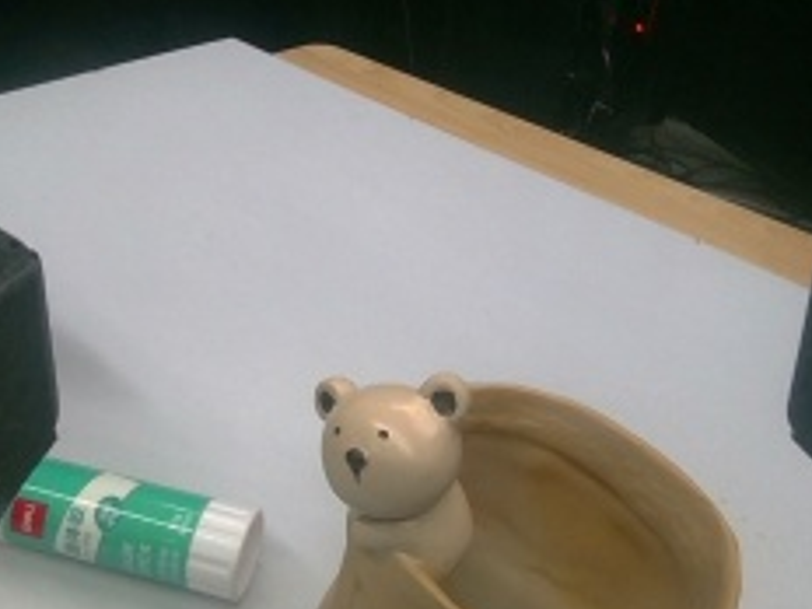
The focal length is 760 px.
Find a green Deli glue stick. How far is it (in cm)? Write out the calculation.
Pixel: (131, 526)
Edges: (122, 568), (144, 484)
Size in the image = sqrt((144 - 122)^2 + (568 - 484)^2) = 87 px
Actual size: about 2.3 cm
Distance = focal length * actual size / size in the image = 760 * 2.3 / 87 = 20.1 cm
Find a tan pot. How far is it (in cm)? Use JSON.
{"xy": [600, 558], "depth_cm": 19.2}
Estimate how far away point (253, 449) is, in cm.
26.5
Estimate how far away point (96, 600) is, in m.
0.215
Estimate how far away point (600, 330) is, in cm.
33.1
